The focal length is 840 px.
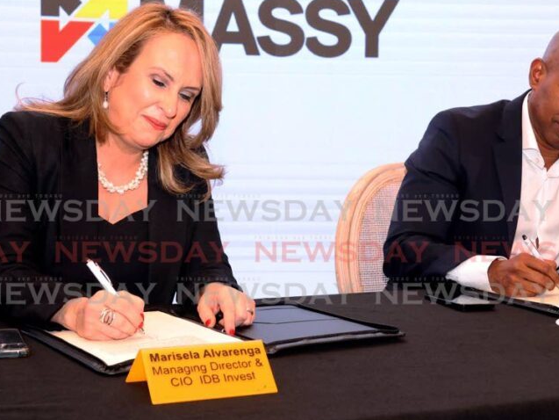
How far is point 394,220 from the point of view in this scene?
2.15 metres

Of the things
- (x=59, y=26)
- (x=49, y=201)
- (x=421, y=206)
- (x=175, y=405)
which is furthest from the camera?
(x=59, y=26)

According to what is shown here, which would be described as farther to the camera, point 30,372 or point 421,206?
point 421,206

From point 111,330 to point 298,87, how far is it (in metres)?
2.25

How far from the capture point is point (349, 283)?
89.4 inches

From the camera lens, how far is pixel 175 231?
1933mm

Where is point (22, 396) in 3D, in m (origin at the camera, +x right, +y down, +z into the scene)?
(-0.31, 0.22, 1.03)

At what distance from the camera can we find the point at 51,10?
10.5 feet

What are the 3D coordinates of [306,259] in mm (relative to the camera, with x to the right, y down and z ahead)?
(113, 204, 3475)

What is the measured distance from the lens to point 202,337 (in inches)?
50.7

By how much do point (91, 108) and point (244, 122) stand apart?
1505 mm

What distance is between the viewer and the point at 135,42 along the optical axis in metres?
1.86

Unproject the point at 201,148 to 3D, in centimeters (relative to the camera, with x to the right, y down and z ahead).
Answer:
(-20, -15, 212)

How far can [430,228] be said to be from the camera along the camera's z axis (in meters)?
2.12

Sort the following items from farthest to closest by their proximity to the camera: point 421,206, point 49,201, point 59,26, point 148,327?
point 59,26, point 421,206, point 49,201, point 148,327

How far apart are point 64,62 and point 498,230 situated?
185 centimetres

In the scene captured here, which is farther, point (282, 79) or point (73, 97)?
point (282, 79)

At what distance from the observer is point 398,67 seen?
3.44 meters

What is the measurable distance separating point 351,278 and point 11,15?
1761 millimetres

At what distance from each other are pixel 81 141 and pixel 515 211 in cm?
113

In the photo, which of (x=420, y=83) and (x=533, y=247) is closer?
(x=533, y=247)

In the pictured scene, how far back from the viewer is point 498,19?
3.48m

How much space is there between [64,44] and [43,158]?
5.09ft
